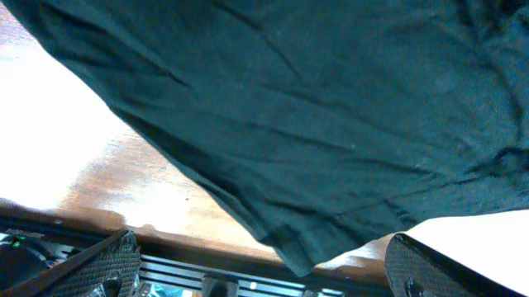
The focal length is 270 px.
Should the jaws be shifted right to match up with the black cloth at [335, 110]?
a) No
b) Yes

b

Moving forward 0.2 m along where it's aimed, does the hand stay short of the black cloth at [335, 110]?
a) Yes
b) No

b

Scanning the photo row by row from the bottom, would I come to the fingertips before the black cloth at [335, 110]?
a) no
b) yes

b

